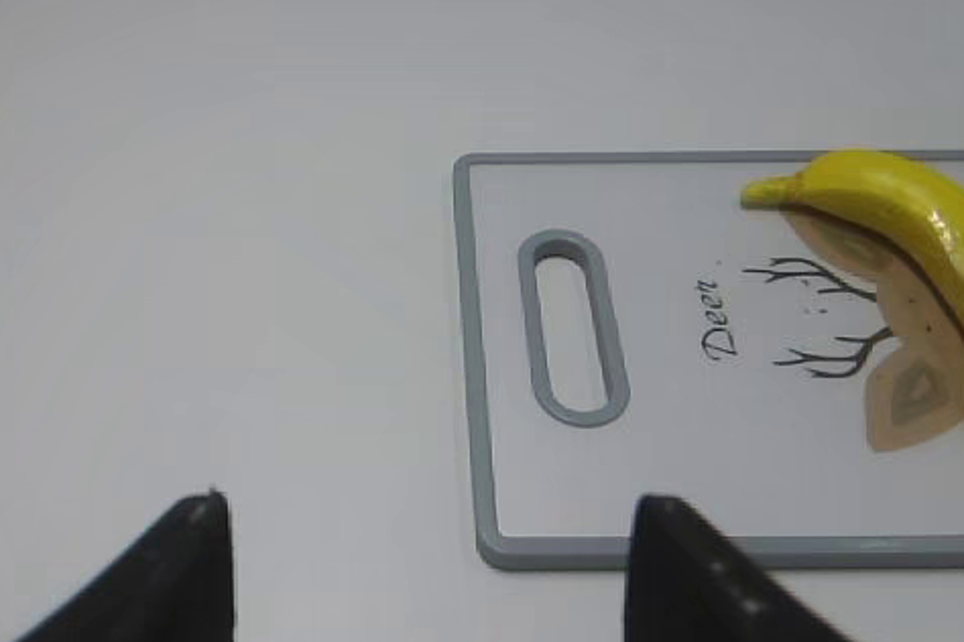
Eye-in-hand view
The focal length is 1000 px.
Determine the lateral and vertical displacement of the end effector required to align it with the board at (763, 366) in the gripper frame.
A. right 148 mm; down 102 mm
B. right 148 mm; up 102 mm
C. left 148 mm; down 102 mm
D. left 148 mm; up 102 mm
A
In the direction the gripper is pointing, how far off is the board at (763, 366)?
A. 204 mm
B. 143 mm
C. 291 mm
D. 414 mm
C
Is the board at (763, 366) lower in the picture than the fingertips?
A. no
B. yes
A
